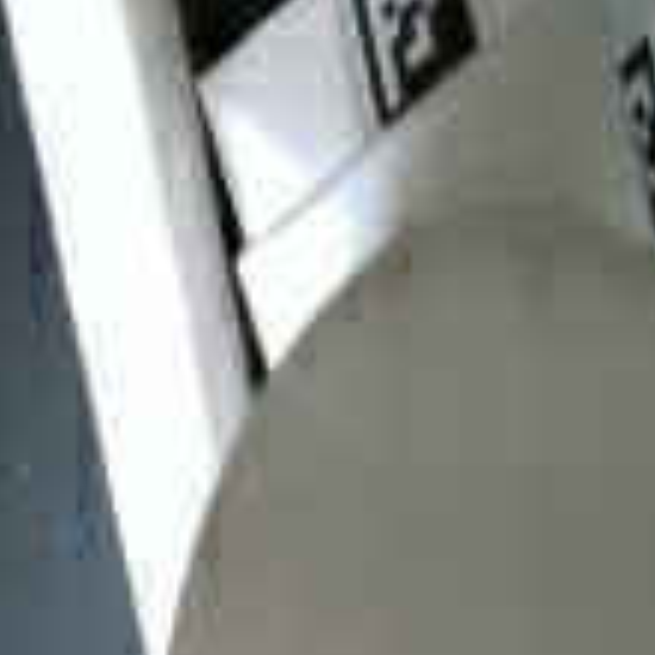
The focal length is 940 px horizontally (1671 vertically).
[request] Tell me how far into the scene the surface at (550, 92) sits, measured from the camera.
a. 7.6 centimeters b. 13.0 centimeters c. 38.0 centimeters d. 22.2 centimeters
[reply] b
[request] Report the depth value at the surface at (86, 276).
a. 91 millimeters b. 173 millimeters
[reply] b
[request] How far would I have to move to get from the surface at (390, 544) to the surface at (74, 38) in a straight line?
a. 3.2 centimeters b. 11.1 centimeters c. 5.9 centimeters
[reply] b
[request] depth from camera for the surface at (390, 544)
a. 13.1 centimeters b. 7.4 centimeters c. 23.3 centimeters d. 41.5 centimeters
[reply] b
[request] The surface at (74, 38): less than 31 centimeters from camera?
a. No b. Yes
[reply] b
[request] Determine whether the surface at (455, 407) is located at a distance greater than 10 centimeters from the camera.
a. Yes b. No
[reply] b
